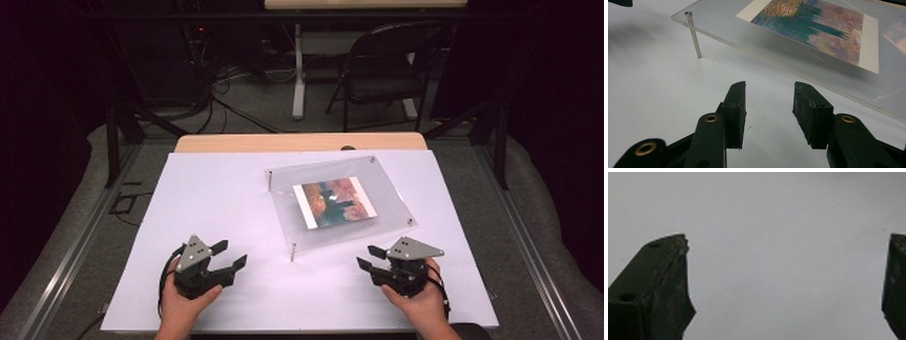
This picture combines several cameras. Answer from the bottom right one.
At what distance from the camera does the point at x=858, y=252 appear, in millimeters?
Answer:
~208 millimeters
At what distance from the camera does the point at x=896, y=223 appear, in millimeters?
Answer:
~225 millimeters
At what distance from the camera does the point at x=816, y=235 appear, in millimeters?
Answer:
~215 millimeters
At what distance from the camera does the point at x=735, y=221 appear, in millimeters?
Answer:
~220 millimeters
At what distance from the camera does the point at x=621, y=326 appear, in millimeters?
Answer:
~73 millimeters
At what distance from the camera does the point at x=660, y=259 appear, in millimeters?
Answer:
~90 millimeters
